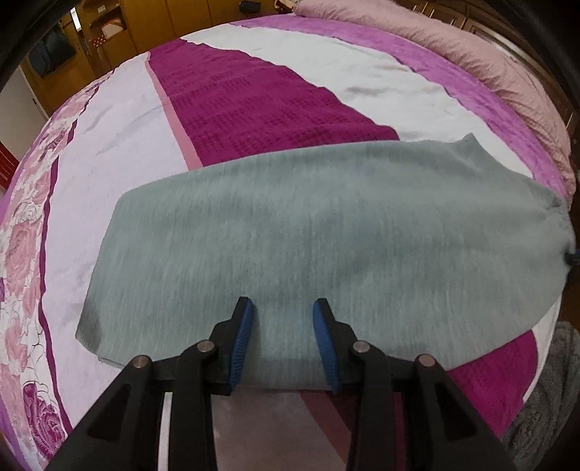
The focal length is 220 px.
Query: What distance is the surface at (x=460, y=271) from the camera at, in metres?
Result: 0.118 metres or so.
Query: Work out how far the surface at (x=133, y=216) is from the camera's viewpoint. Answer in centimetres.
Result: About 15.0 centimetres.
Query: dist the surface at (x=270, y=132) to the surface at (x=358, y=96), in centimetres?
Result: I get 14.2 centimetres.
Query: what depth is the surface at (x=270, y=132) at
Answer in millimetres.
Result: 188 millimetres.
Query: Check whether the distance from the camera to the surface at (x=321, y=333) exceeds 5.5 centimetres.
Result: Yes.
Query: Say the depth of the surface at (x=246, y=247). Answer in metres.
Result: About 0.134 metres from the camera.
